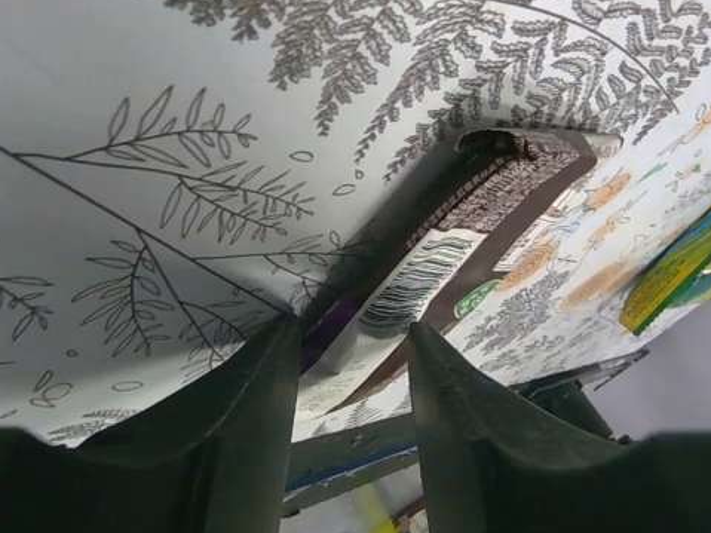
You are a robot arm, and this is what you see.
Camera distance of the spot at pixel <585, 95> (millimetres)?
approximately 136 millimetres
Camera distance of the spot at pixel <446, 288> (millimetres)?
approximately 151 millimetres
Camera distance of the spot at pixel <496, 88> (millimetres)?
approximately 115 millimetres
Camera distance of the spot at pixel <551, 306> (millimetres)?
approximately 292 millimetres
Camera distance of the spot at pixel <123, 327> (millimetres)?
approximately 115 millimetres
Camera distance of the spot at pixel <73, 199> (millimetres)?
approximately 83 millimetres
